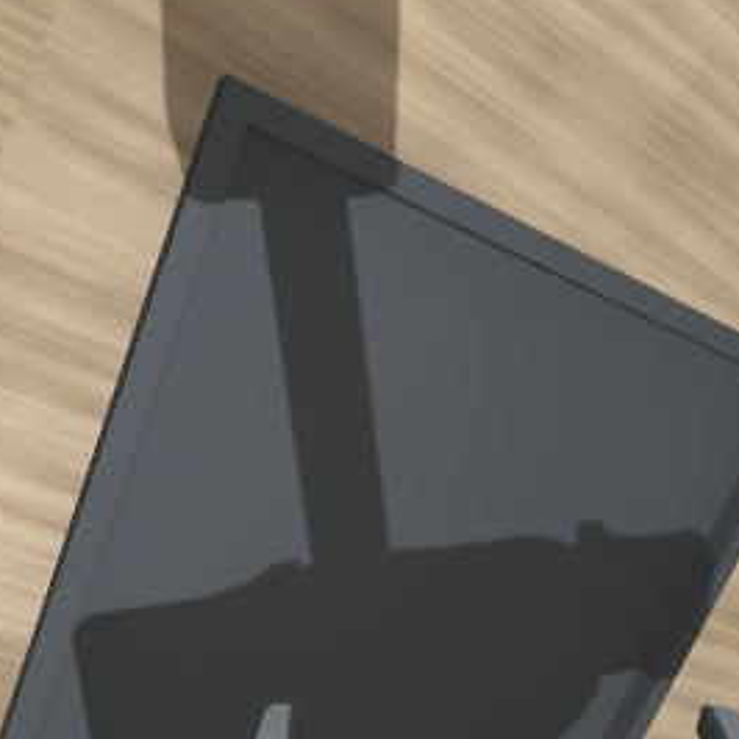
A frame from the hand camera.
Operator: What's the camera depth reading for the tray at (387, 518)?
(1) 215 millimetres (2) 404 millimetres (3) 760 millimetres (4) 114 millimetres
Robot: (1)
Operator: From the camera, how far is the point at (440, 165)?
(1) 718 millimetres (2) 204 millimetres (3) 108 millimetres (4) 382 millimetres
Robot: (2)
Operator: Find the depth of the point at (632, 231).
(1) 321 millimetres (2) 225 millimetres
Robot: (2)
